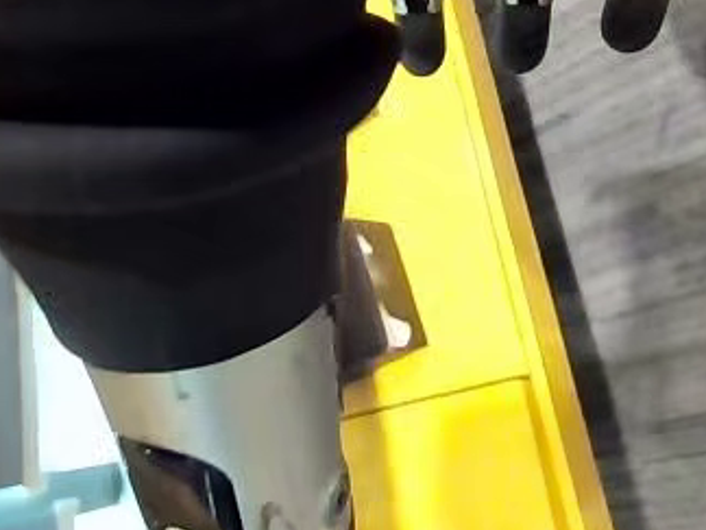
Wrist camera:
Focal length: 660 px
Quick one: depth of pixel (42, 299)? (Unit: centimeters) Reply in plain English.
I'd say 6.8 cm.
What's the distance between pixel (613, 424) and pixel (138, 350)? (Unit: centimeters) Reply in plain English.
approx 63.4 cm
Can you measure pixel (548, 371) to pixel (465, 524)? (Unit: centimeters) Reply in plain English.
Around 11.9 cm.
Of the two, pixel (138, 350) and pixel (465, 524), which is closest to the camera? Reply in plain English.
I'd say pixel (138, 350).
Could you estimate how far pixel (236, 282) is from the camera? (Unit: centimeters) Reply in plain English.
It's roughly 6.4 cm from the lens.
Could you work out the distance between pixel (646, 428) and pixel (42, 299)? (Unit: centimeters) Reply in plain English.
My estimate is 63.1 cm.
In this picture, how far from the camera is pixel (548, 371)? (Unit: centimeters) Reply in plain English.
That's 44.5 cm.
